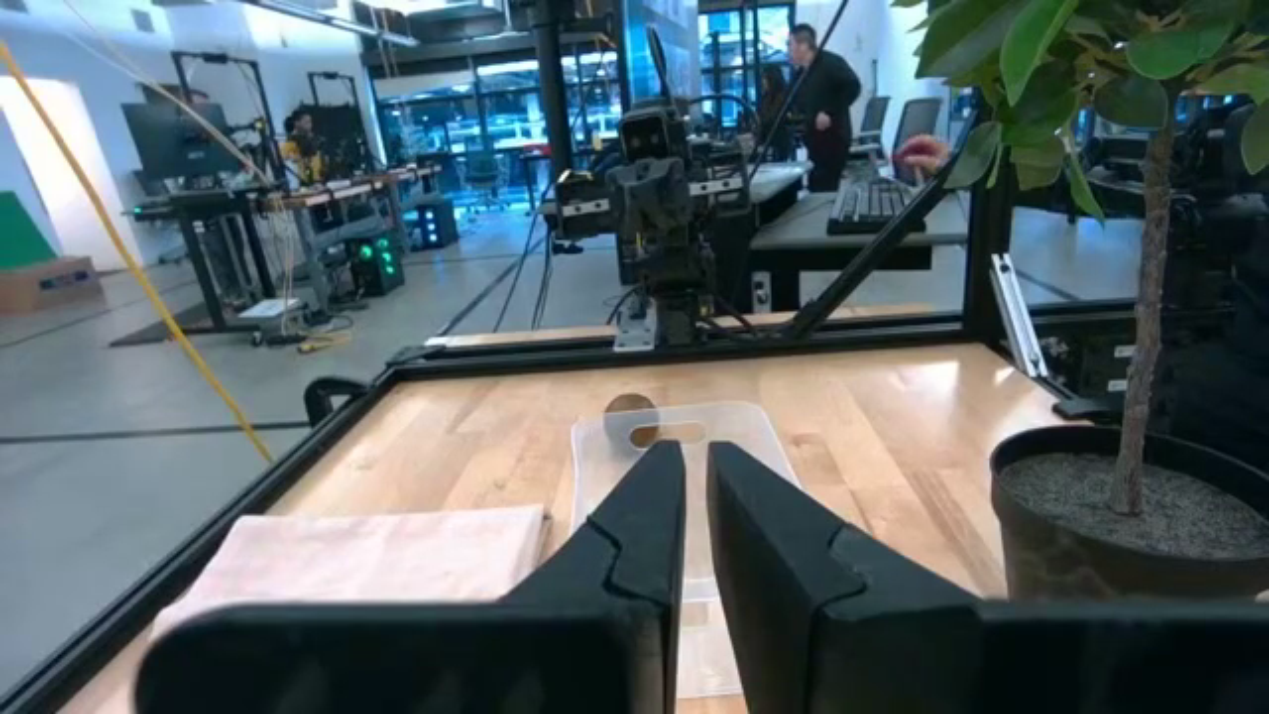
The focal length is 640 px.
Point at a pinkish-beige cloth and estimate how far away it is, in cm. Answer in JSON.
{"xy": [451, 556], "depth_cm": 43.5}
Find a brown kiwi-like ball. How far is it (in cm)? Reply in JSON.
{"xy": [631, 403], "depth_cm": 59.0}
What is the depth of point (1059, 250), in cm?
348.2
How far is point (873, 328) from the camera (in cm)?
79.2
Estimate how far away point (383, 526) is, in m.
0.474
